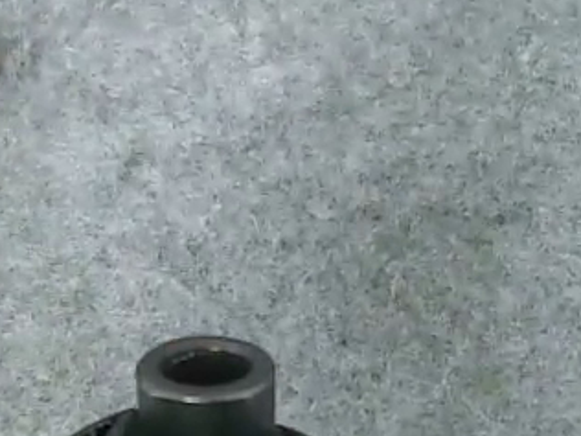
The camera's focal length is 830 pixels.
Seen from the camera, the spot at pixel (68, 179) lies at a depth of 25.1 cm.
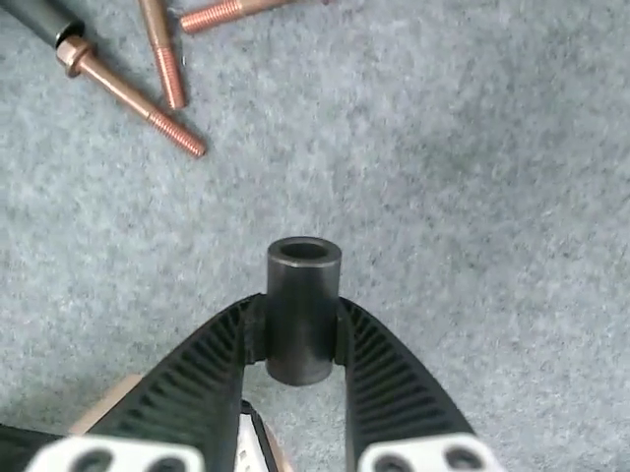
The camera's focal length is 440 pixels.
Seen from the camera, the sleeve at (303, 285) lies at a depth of 11.6 cm.
